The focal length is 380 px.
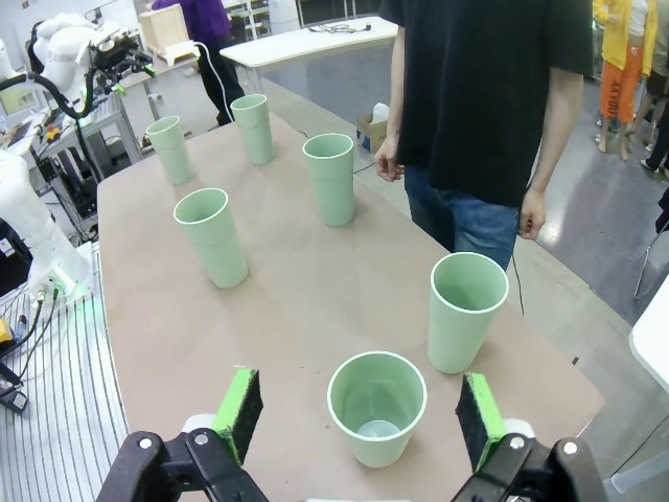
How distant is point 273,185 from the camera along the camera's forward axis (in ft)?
2.803

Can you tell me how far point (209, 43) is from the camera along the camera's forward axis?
243.1 cm

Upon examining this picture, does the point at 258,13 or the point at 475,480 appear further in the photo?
the point at 258,13

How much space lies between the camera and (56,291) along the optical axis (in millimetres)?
828

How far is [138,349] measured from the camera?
0.566 m

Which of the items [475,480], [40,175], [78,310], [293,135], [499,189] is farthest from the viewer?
[40,175]

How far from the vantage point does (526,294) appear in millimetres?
1669

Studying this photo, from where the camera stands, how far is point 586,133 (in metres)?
2.743

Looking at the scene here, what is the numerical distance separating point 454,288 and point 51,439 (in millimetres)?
857

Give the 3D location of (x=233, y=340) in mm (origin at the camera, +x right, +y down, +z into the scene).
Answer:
(-160, 124, 566)

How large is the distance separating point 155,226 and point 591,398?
919 mm

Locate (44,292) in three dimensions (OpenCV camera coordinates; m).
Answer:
(-0.807, 0.085, 0.812)

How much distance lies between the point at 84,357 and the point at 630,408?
1975 millimetres

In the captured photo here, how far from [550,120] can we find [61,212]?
2.889 meters

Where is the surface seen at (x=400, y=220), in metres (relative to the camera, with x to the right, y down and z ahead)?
(0.130, -0.082, 0.722)

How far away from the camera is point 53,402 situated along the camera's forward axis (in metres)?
0.644

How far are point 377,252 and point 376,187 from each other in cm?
180.0

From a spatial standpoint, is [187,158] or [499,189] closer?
[499,189]

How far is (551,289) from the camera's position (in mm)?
1670

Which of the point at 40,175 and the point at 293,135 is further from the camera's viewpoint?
the point at 40,175

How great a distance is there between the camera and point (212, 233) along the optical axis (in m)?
0.541

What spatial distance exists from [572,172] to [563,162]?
12.5 cm

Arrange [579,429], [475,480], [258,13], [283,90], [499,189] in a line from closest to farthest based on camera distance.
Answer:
1. [475,480]
2. [579,429]
3. [499,189]
4. [283,90]
5. [258,13]
